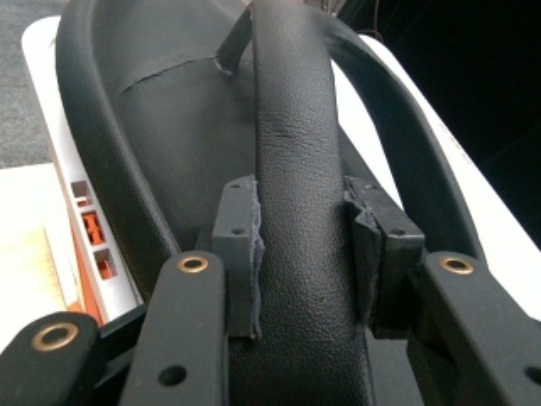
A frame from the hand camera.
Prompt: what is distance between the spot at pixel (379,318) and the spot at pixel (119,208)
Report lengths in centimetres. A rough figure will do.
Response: 7 cm

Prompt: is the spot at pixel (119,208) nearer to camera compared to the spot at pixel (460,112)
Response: Yes

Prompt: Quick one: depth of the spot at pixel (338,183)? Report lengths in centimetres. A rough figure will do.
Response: 10 cm

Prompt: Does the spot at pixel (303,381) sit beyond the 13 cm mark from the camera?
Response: No

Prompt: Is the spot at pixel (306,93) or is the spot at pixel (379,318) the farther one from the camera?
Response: The spot at pixel (306,93)

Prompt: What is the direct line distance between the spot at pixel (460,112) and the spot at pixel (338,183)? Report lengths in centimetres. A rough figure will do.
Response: 125 cm

